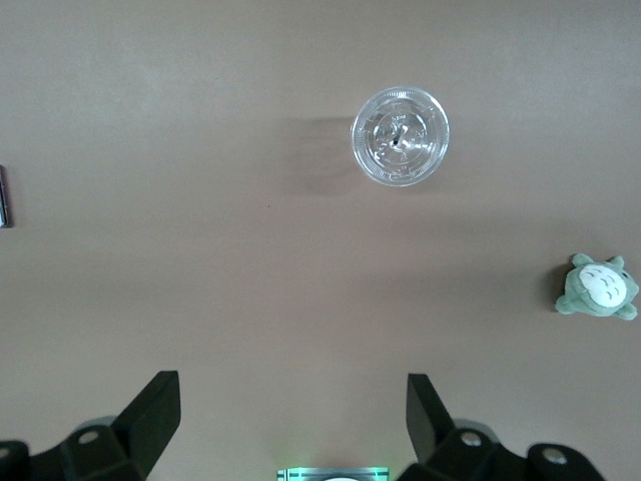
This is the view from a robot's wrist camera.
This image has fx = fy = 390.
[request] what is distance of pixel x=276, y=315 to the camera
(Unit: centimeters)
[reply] 59.2 cm
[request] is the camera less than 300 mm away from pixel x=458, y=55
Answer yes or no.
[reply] no
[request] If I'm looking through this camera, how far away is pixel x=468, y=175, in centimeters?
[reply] 54.2 cm
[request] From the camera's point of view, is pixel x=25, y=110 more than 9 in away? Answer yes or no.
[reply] yes
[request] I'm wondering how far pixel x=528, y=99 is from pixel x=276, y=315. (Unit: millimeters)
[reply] 466 mm
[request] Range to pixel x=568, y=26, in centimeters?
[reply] 49.4 cm
